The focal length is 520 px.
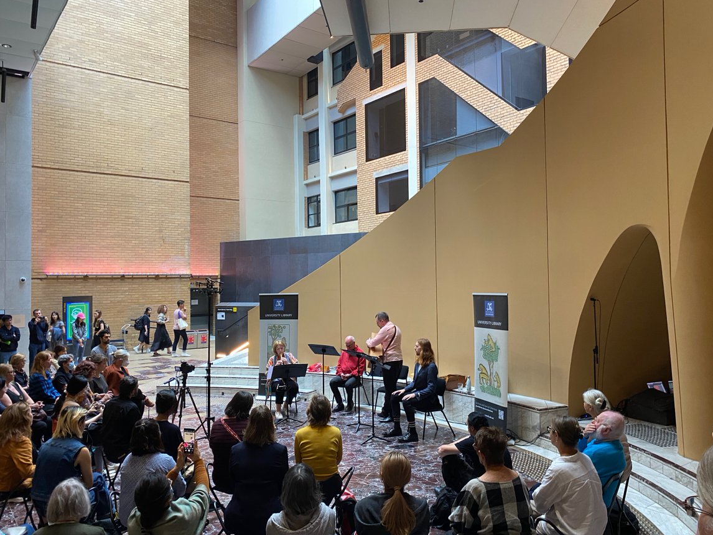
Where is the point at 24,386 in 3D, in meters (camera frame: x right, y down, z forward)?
(-3.97, 1.42, 6.14)

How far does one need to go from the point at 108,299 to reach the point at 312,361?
26.4ft

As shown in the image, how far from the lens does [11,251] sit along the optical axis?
1179 centimetres

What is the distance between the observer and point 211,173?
62.1 feet

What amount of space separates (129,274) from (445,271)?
433 inches

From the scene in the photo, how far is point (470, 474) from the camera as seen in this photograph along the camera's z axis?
396 cm

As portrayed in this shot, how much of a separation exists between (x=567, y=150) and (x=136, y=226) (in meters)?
13.3

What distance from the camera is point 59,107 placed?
1448cm

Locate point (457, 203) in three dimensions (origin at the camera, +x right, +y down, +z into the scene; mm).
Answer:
(1514, -956, 7748)

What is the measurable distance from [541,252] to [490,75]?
750 cm

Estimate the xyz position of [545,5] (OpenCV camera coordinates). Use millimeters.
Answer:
(2916, -4042, 7995)

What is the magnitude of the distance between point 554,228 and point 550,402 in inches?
82.5

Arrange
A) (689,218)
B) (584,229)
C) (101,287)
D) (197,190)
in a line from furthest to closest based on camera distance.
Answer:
(197,190) > (101,287) > (584,229) > (689,218)

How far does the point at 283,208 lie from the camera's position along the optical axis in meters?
20.1

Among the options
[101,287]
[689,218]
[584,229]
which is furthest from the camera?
[101,287]

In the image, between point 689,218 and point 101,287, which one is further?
point 101,287

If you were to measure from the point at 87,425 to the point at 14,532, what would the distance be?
217cm

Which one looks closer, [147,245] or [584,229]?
[584,229]

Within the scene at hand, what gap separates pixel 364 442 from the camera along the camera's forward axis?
252 inches

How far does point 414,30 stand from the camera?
8451mm

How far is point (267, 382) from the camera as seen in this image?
7.43 metres

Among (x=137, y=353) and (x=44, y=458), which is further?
(x=137, y=353)

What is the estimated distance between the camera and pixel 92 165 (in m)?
14.9
